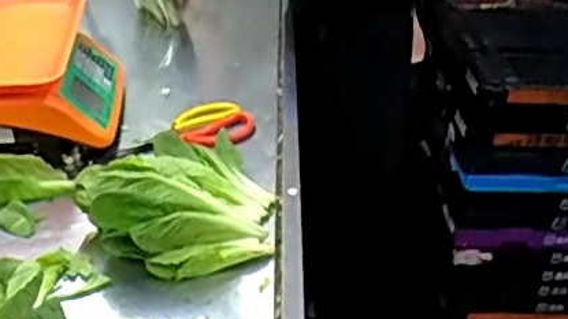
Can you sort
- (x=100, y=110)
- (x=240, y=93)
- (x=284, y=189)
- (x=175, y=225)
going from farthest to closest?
(x=240, y=93) > (x=100, y=110) > (x=284, y=189) > (x=175, y=225)

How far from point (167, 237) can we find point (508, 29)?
1.858ft

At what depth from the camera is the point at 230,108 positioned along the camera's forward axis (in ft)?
3.154

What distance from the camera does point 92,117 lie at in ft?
3.009

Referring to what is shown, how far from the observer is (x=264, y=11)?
1258 mm

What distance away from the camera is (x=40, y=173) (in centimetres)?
87.5

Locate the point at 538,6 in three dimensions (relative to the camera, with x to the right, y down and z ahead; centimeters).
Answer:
(32.5, -19.6, 100.6)

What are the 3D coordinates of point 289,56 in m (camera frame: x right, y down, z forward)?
(0.007, -0.139, 1.050)

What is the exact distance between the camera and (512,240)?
3.818 feet

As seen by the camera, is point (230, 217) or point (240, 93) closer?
point (230, 217)

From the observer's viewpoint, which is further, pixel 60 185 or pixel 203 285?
pixel 60 185

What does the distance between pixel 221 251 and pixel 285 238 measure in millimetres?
64

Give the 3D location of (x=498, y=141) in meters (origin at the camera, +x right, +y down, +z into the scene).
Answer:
(0.286, -0.024, 1.050)

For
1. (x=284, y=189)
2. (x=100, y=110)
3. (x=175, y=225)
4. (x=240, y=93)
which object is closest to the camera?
(x=175, y=225)

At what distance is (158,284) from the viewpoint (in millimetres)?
751

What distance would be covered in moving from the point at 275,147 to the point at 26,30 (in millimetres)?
347

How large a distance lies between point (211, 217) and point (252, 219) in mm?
50

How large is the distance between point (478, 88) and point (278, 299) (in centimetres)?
46.7

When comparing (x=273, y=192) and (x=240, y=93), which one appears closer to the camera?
(x=273, y=192)

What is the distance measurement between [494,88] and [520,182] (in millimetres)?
157

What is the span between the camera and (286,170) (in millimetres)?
846

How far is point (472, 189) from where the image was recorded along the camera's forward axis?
1.123m

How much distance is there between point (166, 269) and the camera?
748 mm
